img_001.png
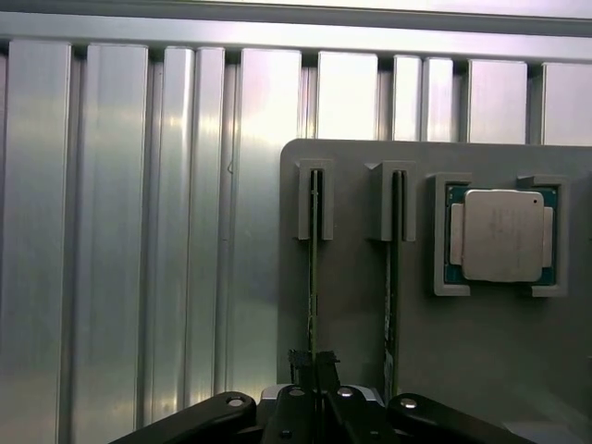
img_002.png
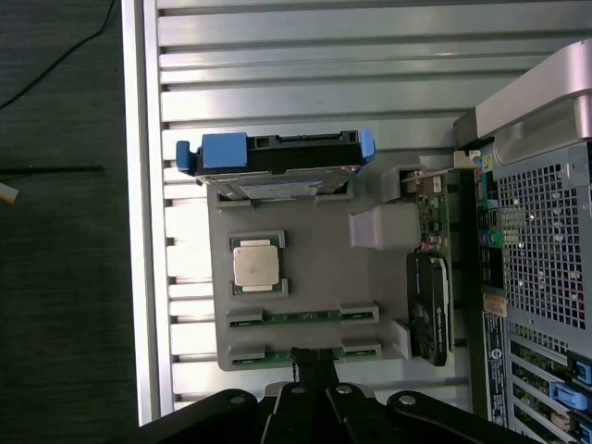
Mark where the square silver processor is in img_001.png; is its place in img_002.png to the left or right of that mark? left
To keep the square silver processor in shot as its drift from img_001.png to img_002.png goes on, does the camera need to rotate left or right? left
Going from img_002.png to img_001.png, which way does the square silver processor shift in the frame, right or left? right
